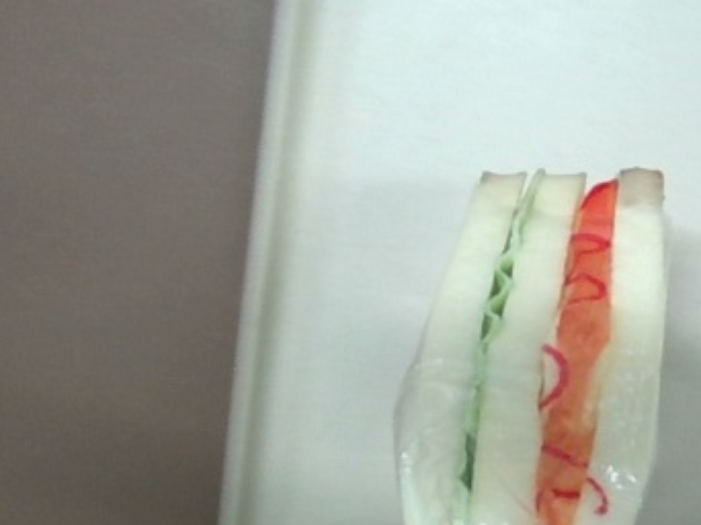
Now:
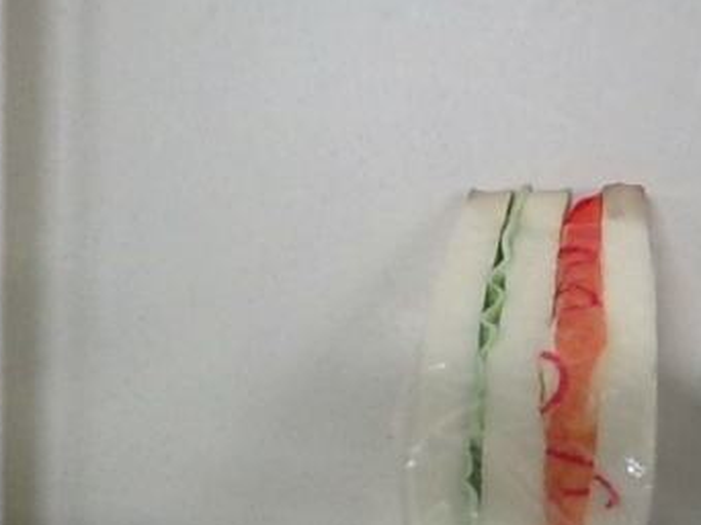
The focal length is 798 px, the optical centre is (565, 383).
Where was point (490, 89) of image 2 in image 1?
[665, 123]
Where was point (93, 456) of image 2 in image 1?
[309, 393]
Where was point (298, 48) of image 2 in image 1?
[511, 77]
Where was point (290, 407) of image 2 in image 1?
hidden
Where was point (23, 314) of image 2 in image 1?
[265, 275]
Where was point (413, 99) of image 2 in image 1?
[600, 126]
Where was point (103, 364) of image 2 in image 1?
[325, 319]
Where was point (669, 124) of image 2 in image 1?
out of view
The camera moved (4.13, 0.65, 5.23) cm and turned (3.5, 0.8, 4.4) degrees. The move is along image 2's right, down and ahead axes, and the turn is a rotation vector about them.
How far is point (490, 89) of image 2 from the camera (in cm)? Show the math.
Match in image 1: (665, 123)
Lens distortion: small
Without the rotation = (665, 123) rotated by (-3.5, -0.8, -4.4) degrees = (634, 170)
Parallax in x = 634 - 490 = 144 px
Pixels from centre = 634 - 565 = 69 px
Depth = (focal length * move right - pixels from centre * move ahead) / parallax = (798 * 4.13 - 69 * 5.23) / 144 = (3295.74 - 360.87) / 144 = 2934.87 / 144 = 20.4 cm
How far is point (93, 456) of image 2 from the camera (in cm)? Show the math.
Match in image 1: (309, 393)
Lens distortion: small
Without the rotation = (309, 393) rotated by (-3.5, -0.8, -4.4) degrees = (299, 462)
Parallax in x = 299 - 93 = 206 px
Pixels from centre = 299 - 565 = -266 px
Depth = (focal length * move right - pixels from centre * move ahead) / parallax = (798 * 4.13 - (-266) * 5.23) / 206 = (3295.74 - (-1391.18)) / 206 = 4686.92 / 206 = 22.8 cm
